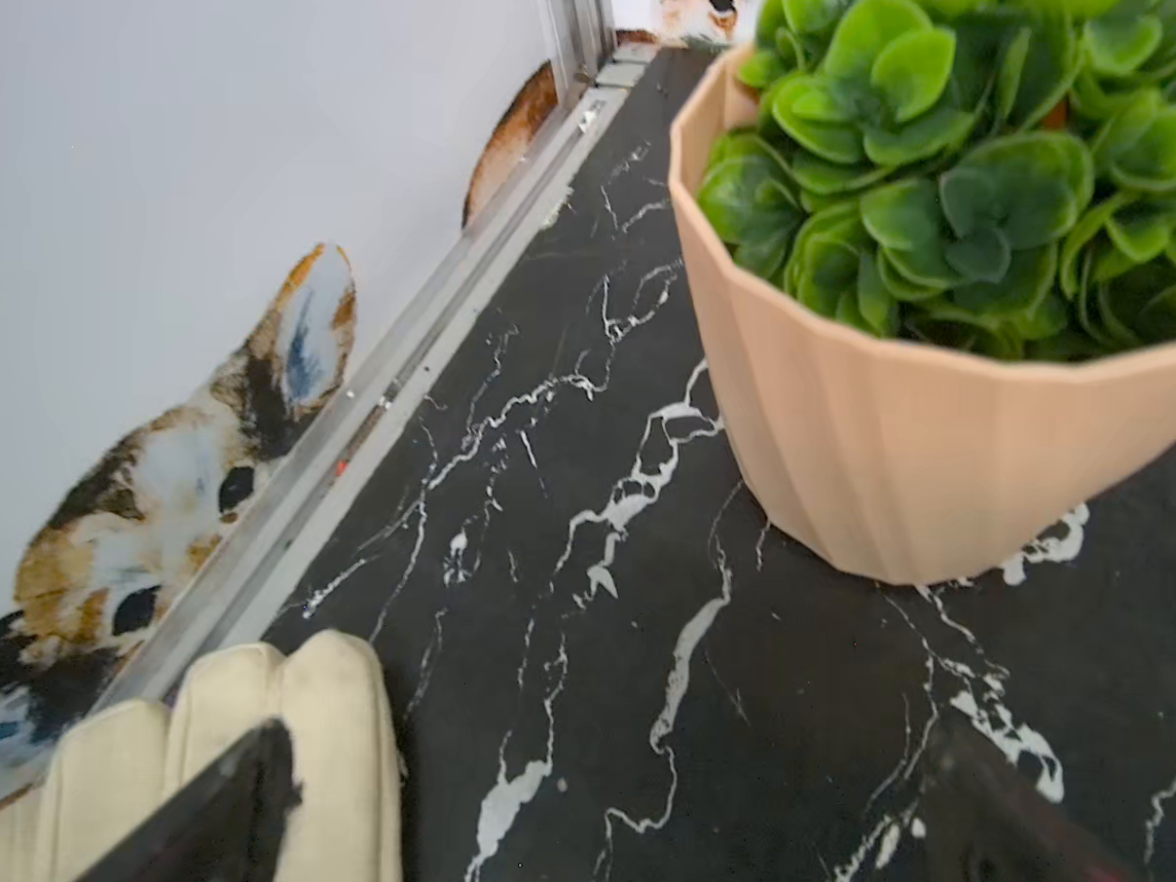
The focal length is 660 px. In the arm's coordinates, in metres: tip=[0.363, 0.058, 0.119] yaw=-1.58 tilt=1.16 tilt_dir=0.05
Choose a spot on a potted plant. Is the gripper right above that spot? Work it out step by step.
Potted plant: at (1030, 206)
Where the gripper would land: (665, 861)
Gap right in the picture ≈ 0.087 m
Gap up in the picture ≈ 0.090 m
Picture right, in the arm's axes = (cos(yaw), sin(yaw)) = (cos(-1.58), sin(-1.58)) = (-0.009, -1.000)
Picture up, in the arm's axes = (-sin(yaw), cos(yaw)) = (1.000, -0.009)
Move = gap right · picture right + gap up · picture up = 0.087 · (-0.009, -1.000) + 0.090 · (1.000, -0.009) = (0.089, -0.088) m
New position = tip + move = (0.363, 0.058) + (0.089, -0.088) = (0.452, -0.030) m
Distance to move = √(0.089² + (-0.088)²) = 0.125 m
Lined up (within 0.02 m)? 0.125 ≥ 0.02, so no
